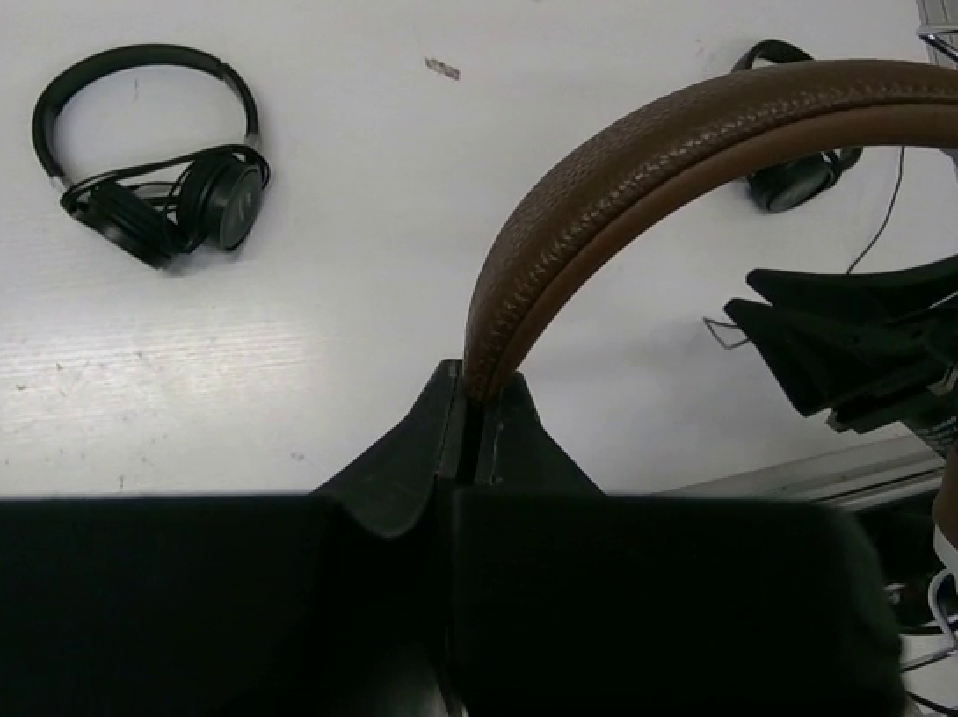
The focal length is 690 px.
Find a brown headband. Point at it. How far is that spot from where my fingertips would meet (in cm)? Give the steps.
Where the fingertips would meet: pixel (483, 379), depth ≈ 14.9 cm
Brown headband: pixel (728, 127), depth ≈ 10.5 cm
Ahead = object depth − fingertip depth = 10.5 − 14.9 = -4.4 cm
Right of the fingertips ≈ 3.9 cm
Down from the fingertips ≈ -4.3 cm
Total distance = √(ahead² + right² + down²) = √((-4.4)² + 3.9² + (-4.3)²) = 7.3 cm
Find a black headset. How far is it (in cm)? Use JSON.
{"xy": [786, 185], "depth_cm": 61.4}
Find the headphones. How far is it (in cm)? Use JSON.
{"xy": [157, 220], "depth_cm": 44.9}
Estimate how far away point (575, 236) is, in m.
0.109
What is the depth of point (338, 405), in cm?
52.3
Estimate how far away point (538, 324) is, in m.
0.116
